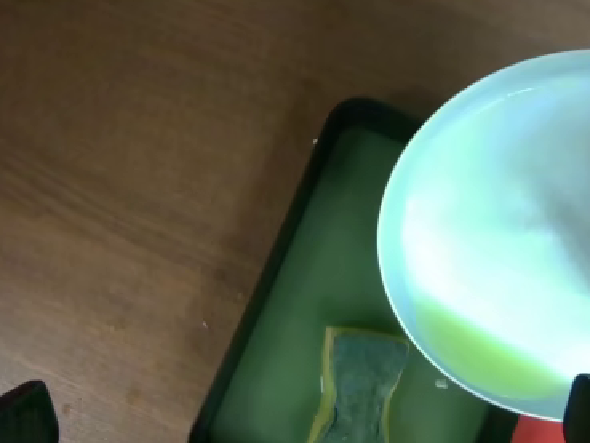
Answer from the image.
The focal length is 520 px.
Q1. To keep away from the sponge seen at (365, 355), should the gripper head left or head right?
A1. left

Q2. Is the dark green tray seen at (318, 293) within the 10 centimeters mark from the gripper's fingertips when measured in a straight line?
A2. no

